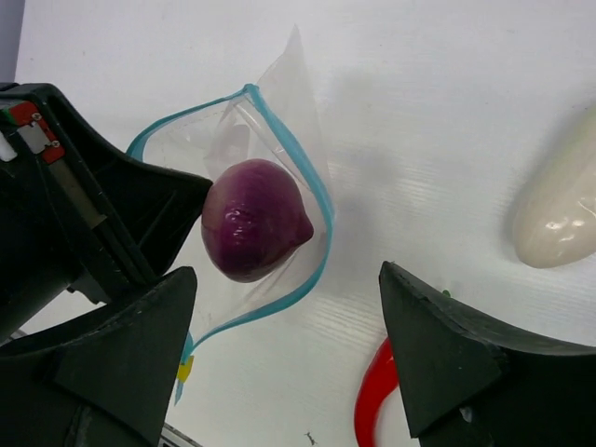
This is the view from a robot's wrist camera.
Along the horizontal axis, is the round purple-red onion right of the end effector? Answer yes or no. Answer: No
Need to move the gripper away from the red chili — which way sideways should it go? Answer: Left
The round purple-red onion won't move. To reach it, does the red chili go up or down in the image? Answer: Up
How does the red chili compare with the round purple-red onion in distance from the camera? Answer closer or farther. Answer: Farther
